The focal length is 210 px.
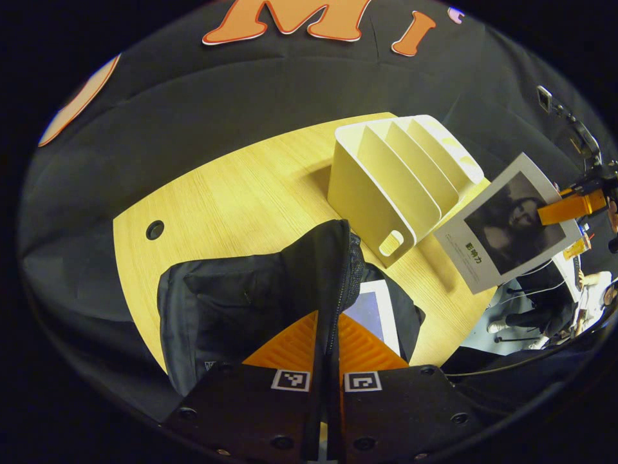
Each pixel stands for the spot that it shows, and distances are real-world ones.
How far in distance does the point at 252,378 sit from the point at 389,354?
0.210ft

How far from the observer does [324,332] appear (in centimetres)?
10.0

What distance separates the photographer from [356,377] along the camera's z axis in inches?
2.27

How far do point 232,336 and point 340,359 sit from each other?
0.853ft

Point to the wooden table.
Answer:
(237, 194)

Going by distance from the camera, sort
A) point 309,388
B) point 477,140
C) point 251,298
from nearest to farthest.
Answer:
point 309,388 → point 251,298 → point 477,140

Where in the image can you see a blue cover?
[374, 312]

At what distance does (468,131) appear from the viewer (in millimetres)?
622

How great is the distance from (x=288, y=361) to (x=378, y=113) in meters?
0.864

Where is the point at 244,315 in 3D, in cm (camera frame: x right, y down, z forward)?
(-10.1, 14.5, 28.4)

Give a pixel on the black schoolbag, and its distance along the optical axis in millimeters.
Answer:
(249, 290), 300 millimeters

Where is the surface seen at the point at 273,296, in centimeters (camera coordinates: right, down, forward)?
(-5.6, 11.0, 29.6)

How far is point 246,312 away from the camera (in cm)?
28.7

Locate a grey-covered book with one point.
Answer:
[509,222]

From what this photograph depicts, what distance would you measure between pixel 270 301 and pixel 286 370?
0.240 meters

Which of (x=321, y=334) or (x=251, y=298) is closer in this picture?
(x=321, y=334)

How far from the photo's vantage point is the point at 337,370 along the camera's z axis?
6.9cm

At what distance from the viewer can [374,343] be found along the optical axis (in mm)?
88

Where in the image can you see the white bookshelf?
[397, 186]

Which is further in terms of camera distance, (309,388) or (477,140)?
(477,140)

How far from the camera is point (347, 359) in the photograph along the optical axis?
0.253ft

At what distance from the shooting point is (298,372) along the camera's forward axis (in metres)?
0.064
